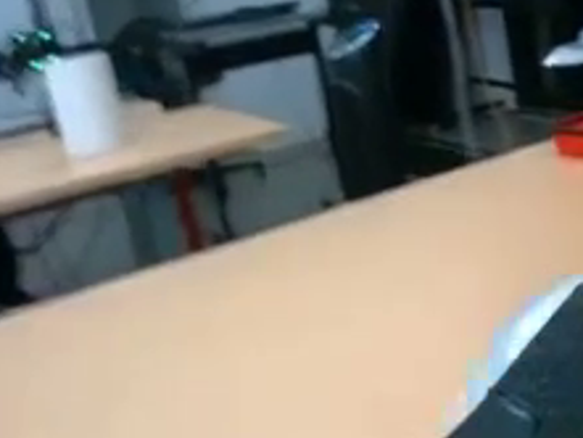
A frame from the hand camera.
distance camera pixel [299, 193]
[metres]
3.855 m
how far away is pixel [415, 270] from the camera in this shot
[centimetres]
101.6 cm
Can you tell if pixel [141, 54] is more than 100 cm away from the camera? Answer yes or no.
Yes
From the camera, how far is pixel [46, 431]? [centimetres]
85.0 cm
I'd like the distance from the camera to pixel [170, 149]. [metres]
2.312 m
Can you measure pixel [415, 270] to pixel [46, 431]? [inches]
16.2 in
